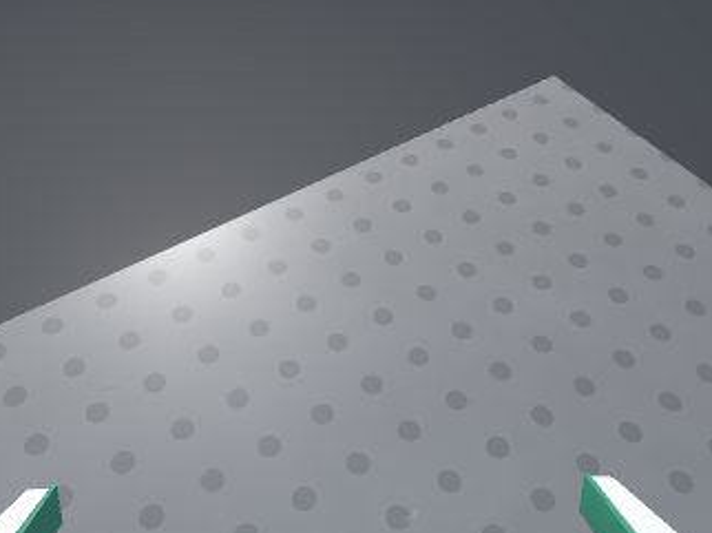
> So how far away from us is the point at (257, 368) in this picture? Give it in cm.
27.9 cm
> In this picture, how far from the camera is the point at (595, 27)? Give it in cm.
169.4 cm
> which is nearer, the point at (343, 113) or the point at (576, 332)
The point at (576, 332)
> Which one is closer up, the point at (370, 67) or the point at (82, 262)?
The point at (82, 262)
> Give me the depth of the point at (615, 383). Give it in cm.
28.8 cm
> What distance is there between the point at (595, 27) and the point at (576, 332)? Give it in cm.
160.7 cm
